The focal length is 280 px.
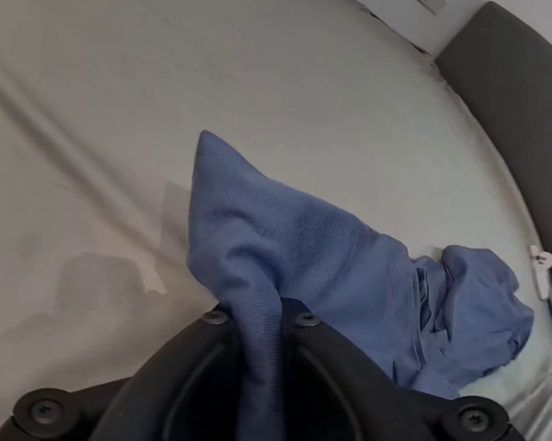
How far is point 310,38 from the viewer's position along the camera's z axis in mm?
465

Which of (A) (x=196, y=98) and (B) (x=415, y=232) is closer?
(A) (x=196, y=98)

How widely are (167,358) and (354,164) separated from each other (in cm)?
30.1

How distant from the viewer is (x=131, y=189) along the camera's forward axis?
0.179m

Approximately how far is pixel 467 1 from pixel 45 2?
5.409ft

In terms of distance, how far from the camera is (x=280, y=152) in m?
0.271

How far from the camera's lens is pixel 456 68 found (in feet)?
3.476

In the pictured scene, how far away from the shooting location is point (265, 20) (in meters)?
0.411

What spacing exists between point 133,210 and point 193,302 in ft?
0.236

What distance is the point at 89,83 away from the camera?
19.1 centimetres

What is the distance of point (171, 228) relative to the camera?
184mm

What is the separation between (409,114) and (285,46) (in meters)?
0.303

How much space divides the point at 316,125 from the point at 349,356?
29.3 cm

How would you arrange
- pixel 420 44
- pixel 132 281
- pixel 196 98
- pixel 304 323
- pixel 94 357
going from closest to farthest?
pixel 304 323 → pixel 94 357 → pixel 132 281 → pixel 196 98 → pixel 420 44

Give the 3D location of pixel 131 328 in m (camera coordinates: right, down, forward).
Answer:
(-0.082, 0.066, 0.146)

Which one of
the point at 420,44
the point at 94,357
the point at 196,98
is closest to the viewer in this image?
the point at 94,357

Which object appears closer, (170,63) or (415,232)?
(170,63)

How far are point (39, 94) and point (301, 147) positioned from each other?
257 millimetres

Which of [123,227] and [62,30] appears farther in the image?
[62,30]

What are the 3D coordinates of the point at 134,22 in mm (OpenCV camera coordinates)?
(-170, -230, 251)

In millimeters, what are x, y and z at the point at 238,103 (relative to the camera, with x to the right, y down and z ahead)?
(-39, -120, 273)

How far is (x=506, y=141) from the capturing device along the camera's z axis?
0.819m

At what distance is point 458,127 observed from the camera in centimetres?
71.6
